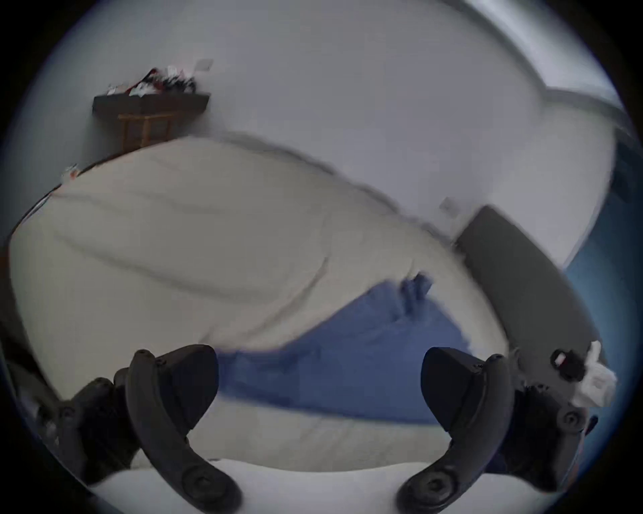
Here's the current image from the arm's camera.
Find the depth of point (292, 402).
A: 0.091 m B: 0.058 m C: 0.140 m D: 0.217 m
D: 0.217 m

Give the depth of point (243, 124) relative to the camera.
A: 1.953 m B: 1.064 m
B: 1.064 m

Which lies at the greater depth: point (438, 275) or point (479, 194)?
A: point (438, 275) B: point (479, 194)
B: point (479, 194)

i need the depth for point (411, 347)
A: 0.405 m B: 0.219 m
A: 0.405 m

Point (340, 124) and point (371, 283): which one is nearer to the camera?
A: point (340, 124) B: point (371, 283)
B: point (371, 283)

